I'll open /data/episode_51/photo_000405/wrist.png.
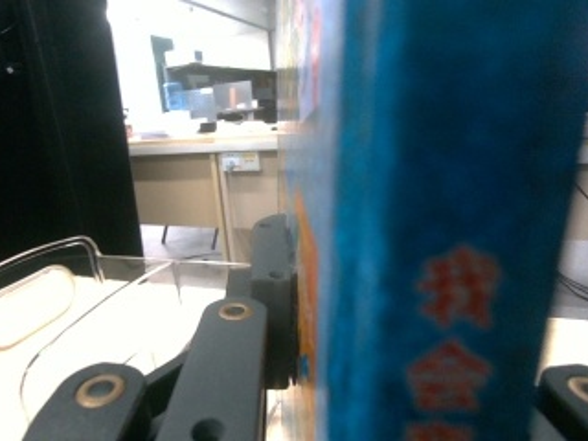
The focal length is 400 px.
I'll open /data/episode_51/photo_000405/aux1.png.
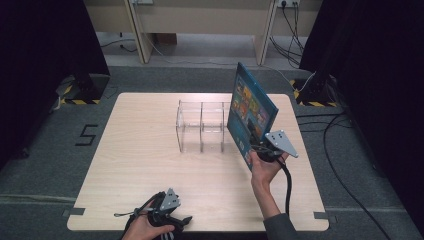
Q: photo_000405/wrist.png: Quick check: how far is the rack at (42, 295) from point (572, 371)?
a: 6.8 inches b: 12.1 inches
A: b
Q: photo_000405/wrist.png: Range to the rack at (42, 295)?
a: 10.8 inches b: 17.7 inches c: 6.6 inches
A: a
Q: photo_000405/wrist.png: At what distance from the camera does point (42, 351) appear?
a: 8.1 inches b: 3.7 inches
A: a
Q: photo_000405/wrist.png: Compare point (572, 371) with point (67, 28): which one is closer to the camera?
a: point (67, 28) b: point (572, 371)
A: b
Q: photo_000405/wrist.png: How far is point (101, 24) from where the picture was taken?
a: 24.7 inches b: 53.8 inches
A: b
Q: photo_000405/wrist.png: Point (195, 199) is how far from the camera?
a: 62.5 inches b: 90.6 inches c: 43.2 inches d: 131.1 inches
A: a
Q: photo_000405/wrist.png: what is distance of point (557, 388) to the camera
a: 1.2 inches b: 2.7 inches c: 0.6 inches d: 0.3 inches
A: b
